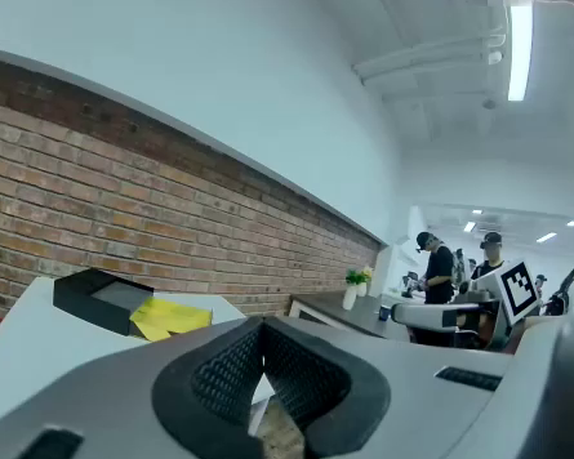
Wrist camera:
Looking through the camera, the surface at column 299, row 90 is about 99 cm away.
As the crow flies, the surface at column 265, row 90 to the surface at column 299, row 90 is 29 cm.
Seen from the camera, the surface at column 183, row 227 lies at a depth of 76 cm.
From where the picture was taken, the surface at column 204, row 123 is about 63 cm away.
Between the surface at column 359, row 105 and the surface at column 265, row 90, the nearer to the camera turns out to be the surface at column 265, row 90.
